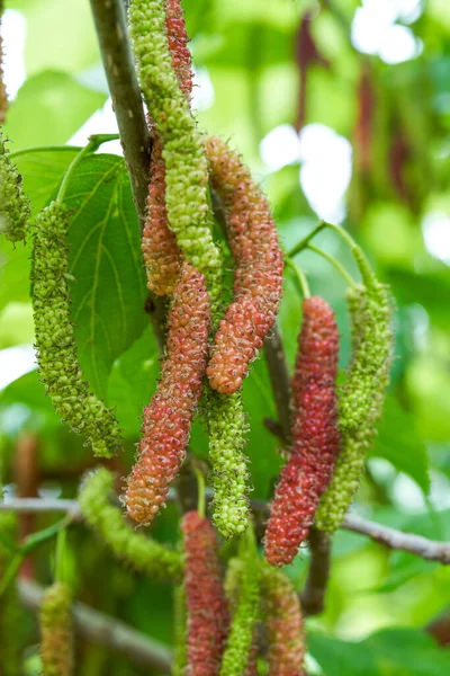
**Question:** am i right that the surface at <150, 42> is further from camera than the red ripening mulberry near <307, 434>
Reply YES or NO.
**Answer:** NO

**Question:** In this picture, how far from the camera is the green leaf near <105, 265>?
**Answer:** I'd estimate 43.5 cm.

**Question:** Please give distance of the green leaf near <105, 265> from the red ripening mulberry near <307, 434>.
**Answer:** 9.2 cm

**Question:** How much distance separates the camera from the green unripe mulberry near <359, 397>?
**Answer:** 39.6 cm from the camera.

**Question:** From where this photo was taken, how far away is the surface at <227, 364>?
**Answer:** It's roughly 34.5 cm from the lens.

**Question:** Can you tell me which is farther away, the surface at <100, 279> or the surface at <248, 293>?
**Answer:** The surface at <100, 279> sits farther back.

**Question:** How long would a straight line from the green unripe mulberry near <359, 397> to the surface at <248, 293> be?
**Answer:** They're about 5.7 cm apart.

